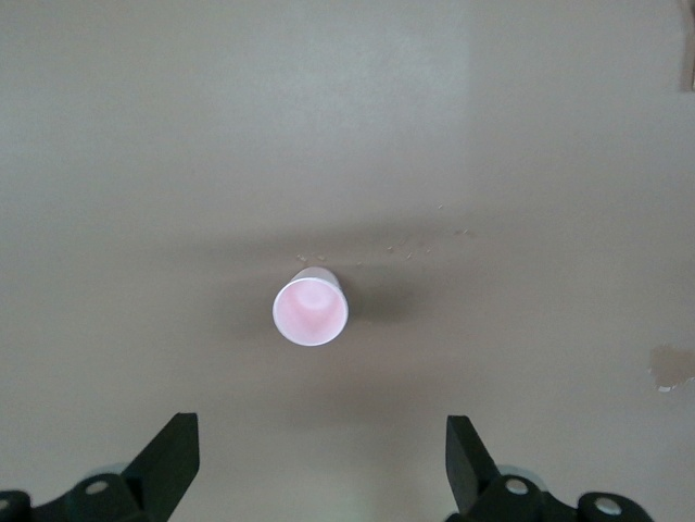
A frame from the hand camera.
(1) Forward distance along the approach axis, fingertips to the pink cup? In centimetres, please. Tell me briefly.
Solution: Around 33.9 centimetres forward.
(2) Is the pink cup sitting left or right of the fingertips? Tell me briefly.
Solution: My answer: left.
